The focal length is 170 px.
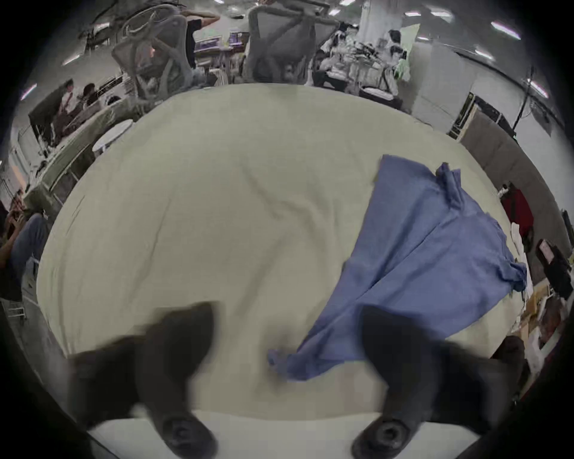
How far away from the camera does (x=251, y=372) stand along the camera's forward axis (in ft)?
0.395

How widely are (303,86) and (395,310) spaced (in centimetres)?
97.0

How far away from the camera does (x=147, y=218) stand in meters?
0.202

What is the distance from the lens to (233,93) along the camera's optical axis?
1.831ft

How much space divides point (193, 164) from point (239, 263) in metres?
0.220

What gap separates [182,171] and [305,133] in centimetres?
27.7

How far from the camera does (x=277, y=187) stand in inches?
9.79

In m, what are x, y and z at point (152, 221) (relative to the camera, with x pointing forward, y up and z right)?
(0.199, 0.012, -0.197)

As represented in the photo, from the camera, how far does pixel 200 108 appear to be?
18.03 inches

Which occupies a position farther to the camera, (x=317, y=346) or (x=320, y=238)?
(x=320, y=238)

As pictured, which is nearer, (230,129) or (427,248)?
(427,248)

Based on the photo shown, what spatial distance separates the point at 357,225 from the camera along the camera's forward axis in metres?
0.221

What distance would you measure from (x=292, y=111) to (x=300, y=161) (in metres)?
0.275

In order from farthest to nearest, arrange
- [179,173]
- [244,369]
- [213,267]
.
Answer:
[179,173] → [213,267] → [244,369]

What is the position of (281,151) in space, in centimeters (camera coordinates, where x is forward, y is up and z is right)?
(30.3, 15.0, -1.2)

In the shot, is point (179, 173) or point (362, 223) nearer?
point (362, 223)

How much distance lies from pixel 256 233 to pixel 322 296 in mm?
105

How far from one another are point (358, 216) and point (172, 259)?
0.832 feet

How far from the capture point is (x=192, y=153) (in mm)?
292

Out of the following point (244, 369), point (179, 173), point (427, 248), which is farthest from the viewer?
point (179, 173)

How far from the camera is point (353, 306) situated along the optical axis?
15.5 cm

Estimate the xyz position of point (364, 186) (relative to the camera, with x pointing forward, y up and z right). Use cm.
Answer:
(26.8, 7.5, 13.2)

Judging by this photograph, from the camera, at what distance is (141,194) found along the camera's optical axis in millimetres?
227
